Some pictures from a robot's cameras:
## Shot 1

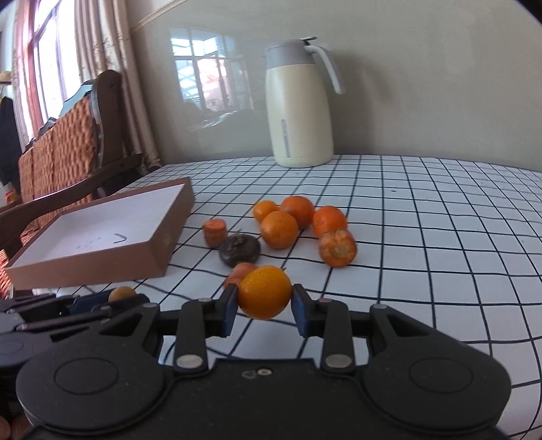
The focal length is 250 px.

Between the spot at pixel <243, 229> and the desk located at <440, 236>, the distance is 9.5 inches.
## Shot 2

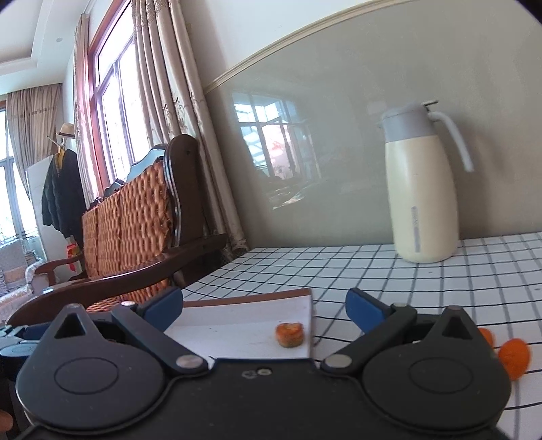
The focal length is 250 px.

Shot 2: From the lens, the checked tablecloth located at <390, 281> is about 14.4 inches away.
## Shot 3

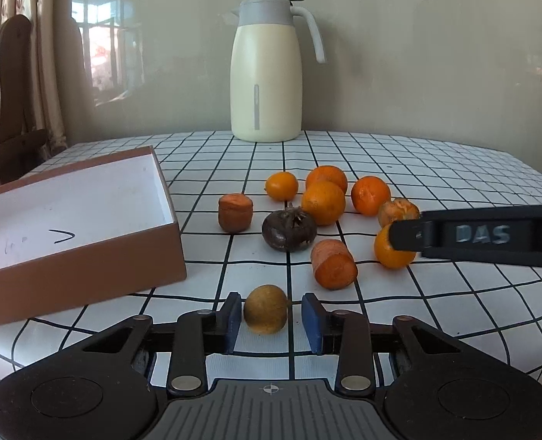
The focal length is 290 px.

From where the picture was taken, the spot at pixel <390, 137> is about 22.0 inches away.
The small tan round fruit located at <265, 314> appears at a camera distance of 5.8 inches.
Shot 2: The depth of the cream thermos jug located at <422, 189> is 13.8 inches.
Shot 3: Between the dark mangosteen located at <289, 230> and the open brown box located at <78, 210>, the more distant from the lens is the open brown box.
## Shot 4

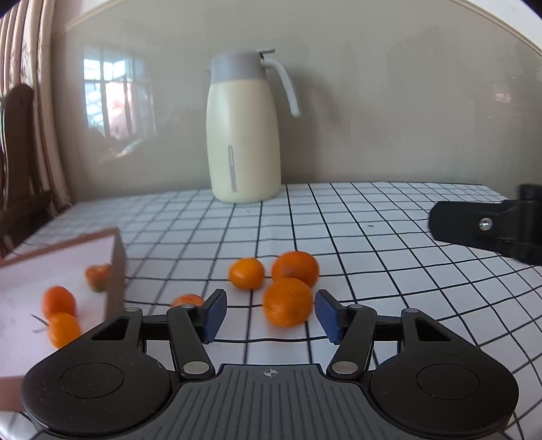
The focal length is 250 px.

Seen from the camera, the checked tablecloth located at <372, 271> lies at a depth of 9.8 inches.
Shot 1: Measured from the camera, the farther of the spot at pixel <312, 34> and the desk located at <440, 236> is the spot at pixel <312, 34>.
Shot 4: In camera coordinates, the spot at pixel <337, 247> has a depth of 11.7 inches.
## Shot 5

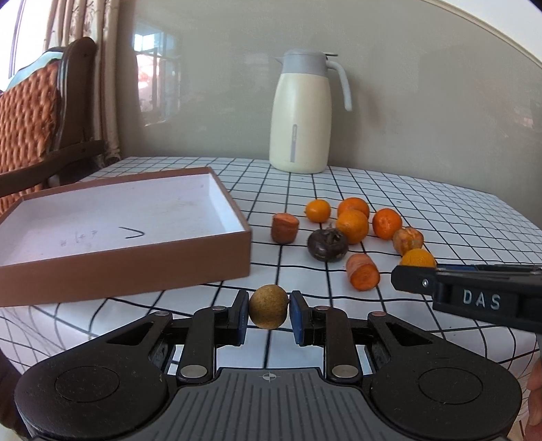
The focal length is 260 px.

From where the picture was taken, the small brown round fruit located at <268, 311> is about 4.9 inches away.
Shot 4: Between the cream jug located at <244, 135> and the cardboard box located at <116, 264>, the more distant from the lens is the cream jug.
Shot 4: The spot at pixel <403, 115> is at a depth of 18.9 inches.
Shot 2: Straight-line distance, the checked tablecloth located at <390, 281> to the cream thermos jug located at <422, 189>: 6.2 inches.
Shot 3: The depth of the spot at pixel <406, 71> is 21.2 inches.
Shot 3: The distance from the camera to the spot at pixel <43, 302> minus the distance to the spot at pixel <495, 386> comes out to 4.0 inches.
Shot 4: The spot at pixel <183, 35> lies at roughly 16.1 inches from the camera.
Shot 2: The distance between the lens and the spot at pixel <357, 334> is 10.8 inches.
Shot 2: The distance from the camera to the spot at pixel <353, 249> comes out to 21.5 inches.
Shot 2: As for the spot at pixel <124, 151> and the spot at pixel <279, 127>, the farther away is the spot at pixel <124, 151>.
